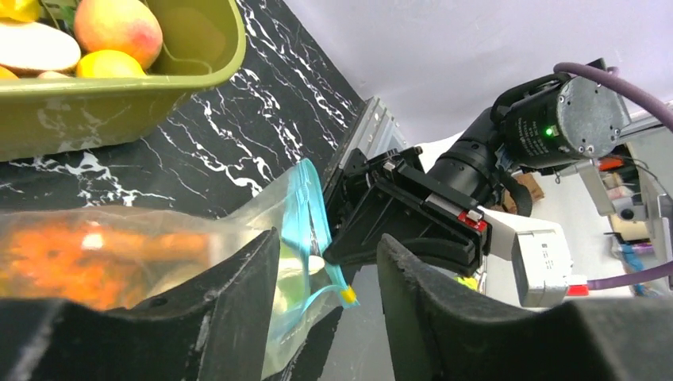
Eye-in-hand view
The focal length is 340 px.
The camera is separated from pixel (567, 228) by 2513 millimeters.
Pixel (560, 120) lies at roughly 226 millimeters from the camera.
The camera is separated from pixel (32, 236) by 274 millimeters.
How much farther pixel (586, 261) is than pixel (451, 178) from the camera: 2032 millimeters.
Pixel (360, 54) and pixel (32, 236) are 640 millimeters apart.
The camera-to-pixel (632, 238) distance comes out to 2175 millimeters.
